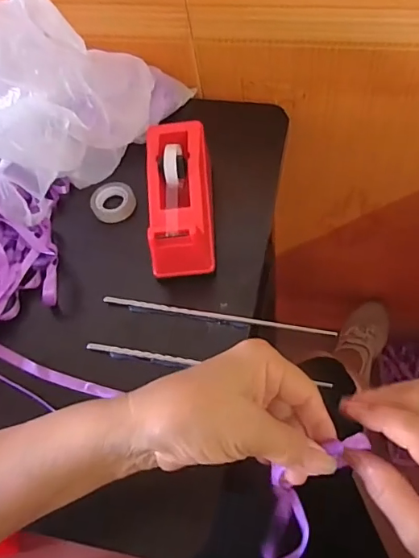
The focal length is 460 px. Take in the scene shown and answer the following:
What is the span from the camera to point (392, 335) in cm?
106.2

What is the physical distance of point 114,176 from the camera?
53.9cm

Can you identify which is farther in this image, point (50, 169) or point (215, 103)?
point (215, 103)

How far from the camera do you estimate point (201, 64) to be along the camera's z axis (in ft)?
1.893

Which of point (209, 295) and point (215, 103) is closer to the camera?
point (209, 295)

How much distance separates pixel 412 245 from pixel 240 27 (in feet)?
1.736

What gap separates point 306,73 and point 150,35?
0.195 metres

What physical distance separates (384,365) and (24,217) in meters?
0.852

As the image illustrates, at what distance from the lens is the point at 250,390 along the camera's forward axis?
0.266 m

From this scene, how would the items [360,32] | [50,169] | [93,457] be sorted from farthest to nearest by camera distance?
[360,32]
[50,169]
[93,457]

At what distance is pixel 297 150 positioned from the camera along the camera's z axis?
66.0 centimetres

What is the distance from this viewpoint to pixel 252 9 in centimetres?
50.5

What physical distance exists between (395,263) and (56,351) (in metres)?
0.673

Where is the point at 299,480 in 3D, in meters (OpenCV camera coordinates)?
(0.055, 0.119, 0.274)

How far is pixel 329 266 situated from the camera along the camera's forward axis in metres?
0.906

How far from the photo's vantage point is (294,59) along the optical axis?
0.546 metres

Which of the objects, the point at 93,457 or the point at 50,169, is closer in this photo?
the point at 93,457

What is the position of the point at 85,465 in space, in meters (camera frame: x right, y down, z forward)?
(-0.065, 0.101, 0.259)

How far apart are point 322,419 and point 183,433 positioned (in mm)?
91

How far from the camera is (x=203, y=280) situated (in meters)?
0.475

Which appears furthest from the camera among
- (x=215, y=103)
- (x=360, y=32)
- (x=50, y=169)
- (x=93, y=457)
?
(x=215, y=103)

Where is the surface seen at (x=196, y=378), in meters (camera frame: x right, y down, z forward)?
(-0.006, 0.055, 0.256)

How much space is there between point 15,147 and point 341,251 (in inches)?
24.80
